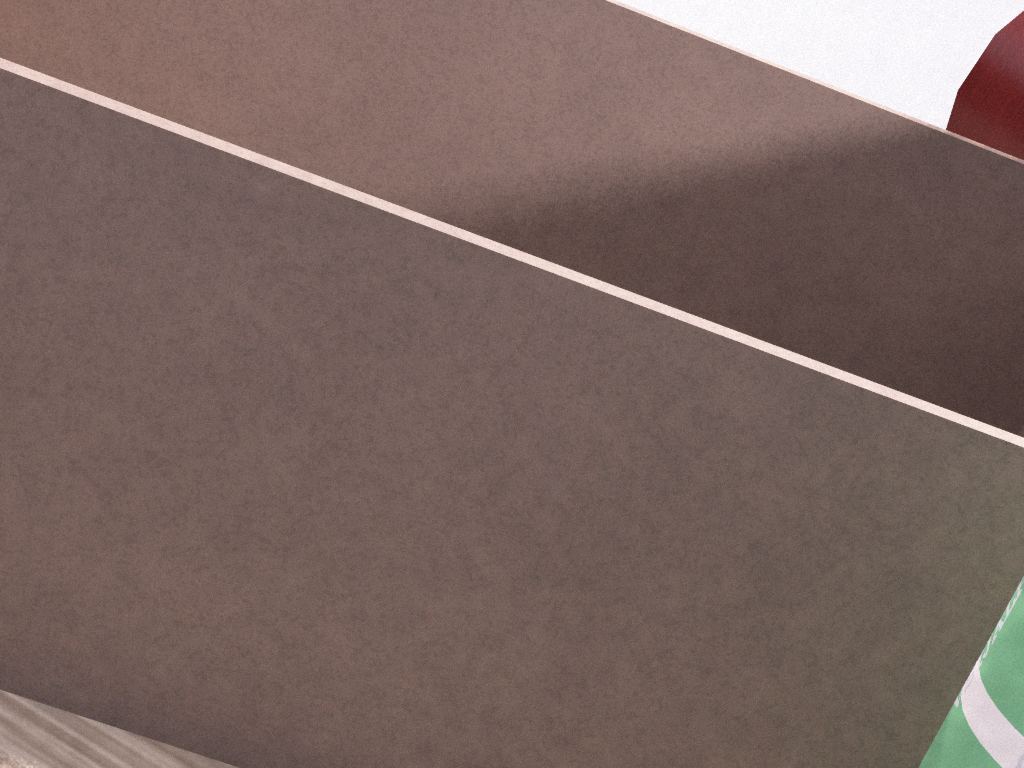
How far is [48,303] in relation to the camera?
386 millimetres

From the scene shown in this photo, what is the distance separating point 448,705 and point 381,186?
10.12 inches

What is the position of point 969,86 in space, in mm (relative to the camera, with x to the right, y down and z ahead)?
(157, -102, 734)

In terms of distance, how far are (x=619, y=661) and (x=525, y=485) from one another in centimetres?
4.2

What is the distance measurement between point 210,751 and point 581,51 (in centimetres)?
27.8

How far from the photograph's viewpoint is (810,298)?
2.159ft

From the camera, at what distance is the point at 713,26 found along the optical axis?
333.1cm

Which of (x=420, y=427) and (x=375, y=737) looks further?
(x=375, y=737)

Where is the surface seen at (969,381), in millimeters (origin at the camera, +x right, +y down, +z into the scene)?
(144, -1, 669)

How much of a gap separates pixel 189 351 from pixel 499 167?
0.867ft

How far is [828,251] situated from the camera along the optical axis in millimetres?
652

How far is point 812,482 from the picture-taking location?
0.400m

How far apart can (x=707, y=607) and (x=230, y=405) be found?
0.326 ft

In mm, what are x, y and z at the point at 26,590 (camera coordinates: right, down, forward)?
(-93, 40, 409)

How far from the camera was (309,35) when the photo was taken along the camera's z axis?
62.5 cm

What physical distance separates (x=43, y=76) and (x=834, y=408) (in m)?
0.155

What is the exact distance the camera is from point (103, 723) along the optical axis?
420mm

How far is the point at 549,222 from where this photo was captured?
648mm

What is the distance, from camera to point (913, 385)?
2.197 ft
